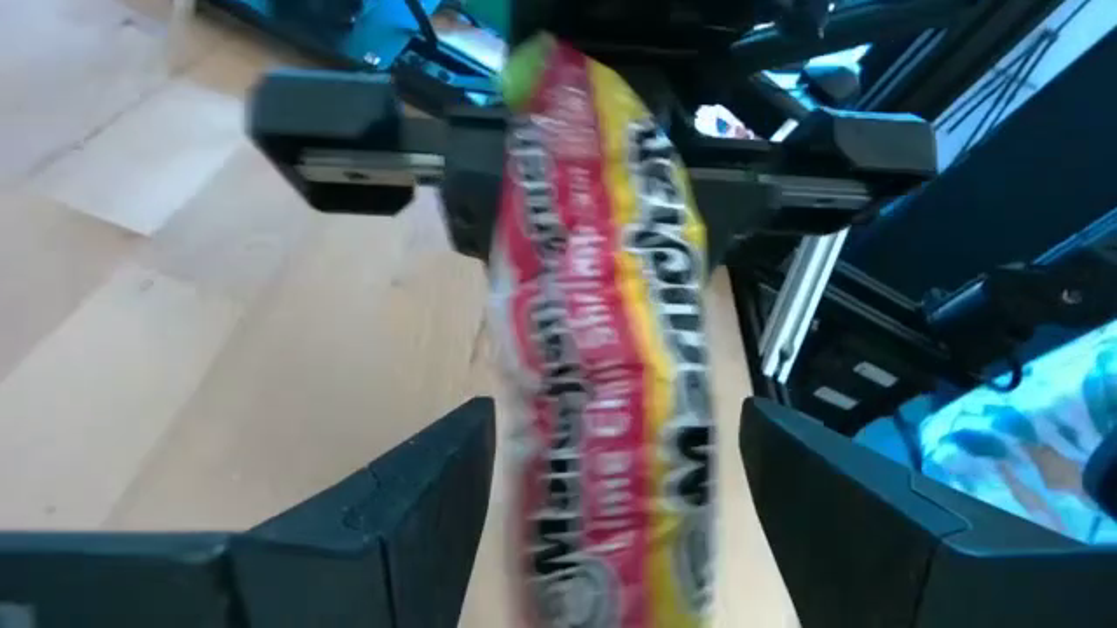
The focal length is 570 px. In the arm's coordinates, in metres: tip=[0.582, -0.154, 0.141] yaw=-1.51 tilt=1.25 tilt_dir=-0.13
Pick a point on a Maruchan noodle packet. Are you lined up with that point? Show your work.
Maruchan noodle packet: pixel (601, 332)
Spot straight below the gripper: (615, 418)
Offset right in the image ≈ -0.009 m
Offset up in the image ≈ 0.010 m
Image right, in the arm's axes = (cos(yaw), sin(yaw)) = (cos(-1.51), sin(-1.51)) = (0.061, -0.998)
Image up, in the arm's axes = (-sin(yaw), cos(yaw)) = (0.998, 0.061)
Move = offset right · image right + offset up · image up = -0.009 · (0.061, -0.998) + 0.010 · (0.998, 0.061) = (0.009, 0.010) m
Goal = tip + move = (0.582, -0.154) + (0.009, 0.010) = (0.591, -0.144) m
Distance to move = √(0.009² + 0.010²) = 0.013 m
Lined up (within 0.02 m)? 0.013 < 0.02, so yes
